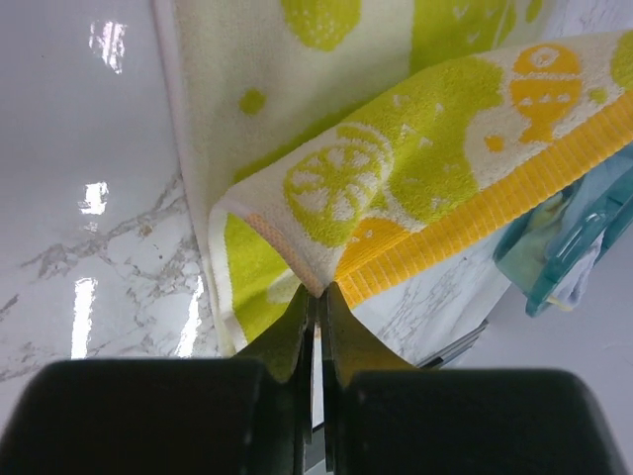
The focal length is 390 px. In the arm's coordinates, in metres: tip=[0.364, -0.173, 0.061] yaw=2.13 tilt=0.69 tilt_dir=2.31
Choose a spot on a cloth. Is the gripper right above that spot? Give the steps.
Cloth: pixel (363, 182)
Where the gripper would land: (254, 227)
Error right in the picture ≈ 0.031 m
Error up in the picture ≈ 0.029 m
Picture right, in the arm's axes = (cos(yaw), sin(yaw)) = (cos(2.13), sin(2.13)) = (-0.531, 0.848)
Picture up, in the arm's axes = (-sin(yaw), cos(yaw)) = (-0.848, -0.531)
Move = error right × picture right + error up × picture up = 0.031 × (-0.531, 0.848) + 0.029 × (-0.848, -0.531) = (-0.041, 0.011) m
Target = tip + move = (0.364, -0.173) + (-0.041, 0.011) = (0.323, -0.162) m
Length of the move = √((-0.041)² + 0.011²) = 0.042 m
Lined up (within 0.02 m)? 0.042 ≥ 0.02, so no
